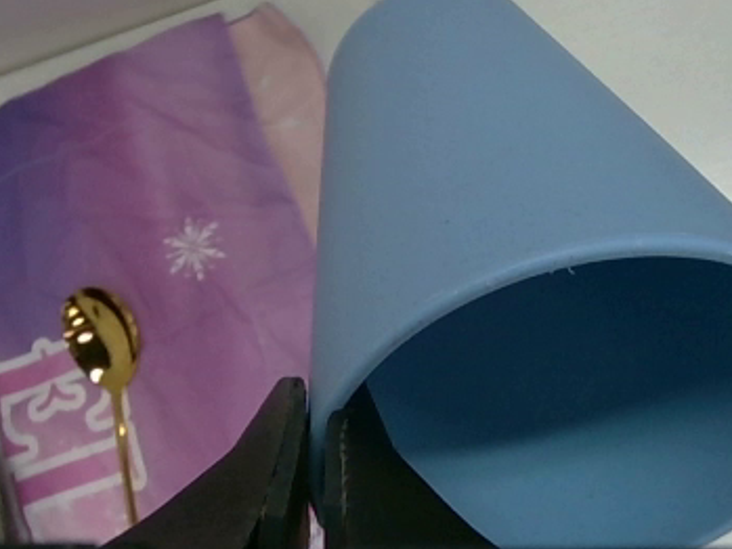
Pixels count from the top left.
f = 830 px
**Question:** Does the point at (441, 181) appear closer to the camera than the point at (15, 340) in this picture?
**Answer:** yep

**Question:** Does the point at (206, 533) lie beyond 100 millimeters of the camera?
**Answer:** nope

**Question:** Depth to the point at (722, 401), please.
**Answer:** 156 millimeters

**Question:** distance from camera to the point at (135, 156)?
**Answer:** 448 millimeters

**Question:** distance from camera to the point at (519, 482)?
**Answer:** 170 millimeters

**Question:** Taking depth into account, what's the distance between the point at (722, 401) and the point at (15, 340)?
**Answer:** 380 millimeters

